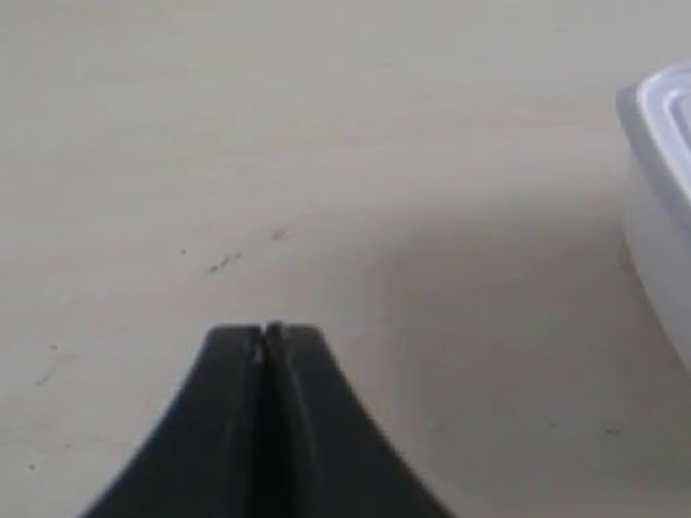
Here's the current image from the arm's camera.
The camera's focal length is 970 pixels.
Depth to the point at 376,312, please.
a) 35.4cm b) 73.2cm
a)
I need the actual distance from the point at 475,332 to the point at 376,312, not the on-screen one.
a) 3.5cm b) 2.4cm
a)
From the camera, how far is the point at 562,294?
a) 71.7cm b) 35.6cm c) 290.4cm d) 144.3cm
b)
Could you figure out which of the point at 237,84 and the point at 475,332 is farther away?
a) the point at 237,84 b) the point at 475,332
a)
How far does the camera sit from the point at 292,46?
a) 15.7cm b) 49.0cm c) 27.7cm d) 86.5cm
b)
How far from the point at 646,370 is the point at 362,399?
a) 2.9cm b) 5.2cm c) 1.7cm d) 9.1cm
d)
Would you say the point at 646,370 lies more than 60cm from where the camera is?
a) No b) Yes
a)
